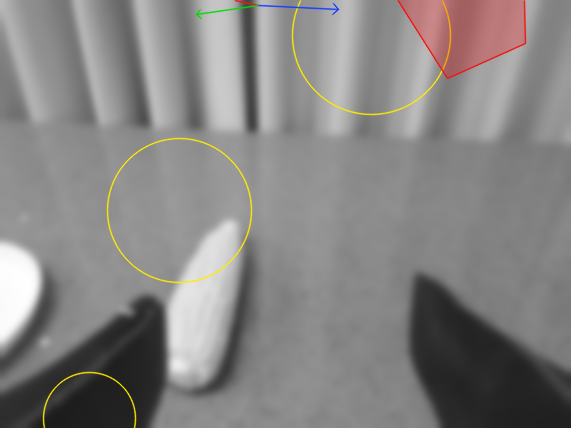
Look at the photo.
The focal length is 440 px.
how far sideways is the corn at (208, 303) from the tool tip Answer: The side-to-side move that centers the gripper on the corn at (208, 303) is 6.0 cm left.
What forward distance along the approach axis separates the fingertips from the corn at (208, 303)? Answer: Measured along the approach axis, the fingertips are short of the corn at (208, 303) by 18.3 cm.
